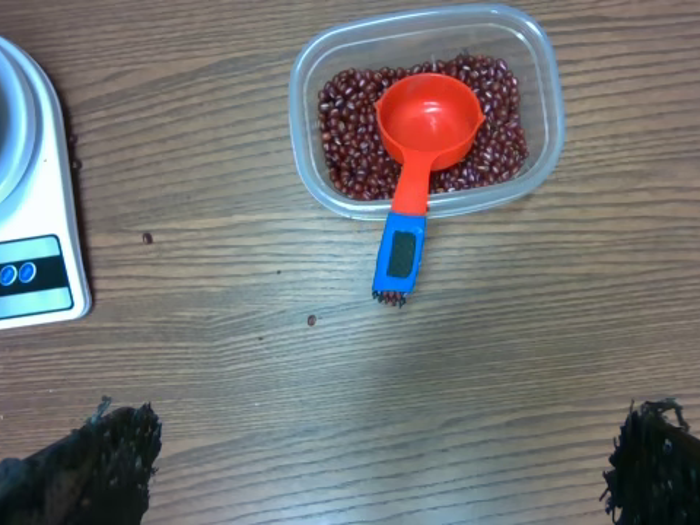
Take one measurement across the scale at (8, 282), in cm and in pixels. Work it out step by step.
Actual size ≈ 20.4 cm
Edges: (9, 43), (9, 327)
Size in the image = 327 − 43 = 284 px
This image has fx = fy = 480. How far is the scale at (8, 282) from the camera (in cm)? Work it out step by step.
Depth = focal length × actual size / size in the image = 480 × 20.4 / 284 = 34.5 cm
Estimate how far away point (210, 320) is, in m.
0.354
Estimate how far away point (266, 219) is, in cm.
35.4
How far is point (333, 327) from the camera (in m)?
0.352
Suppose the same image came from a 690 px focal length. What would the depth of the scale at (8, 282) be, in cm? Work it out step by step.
Depth = focal length × actual size / size in the image = 690 × 20.4 / 284 = 49.6 cm
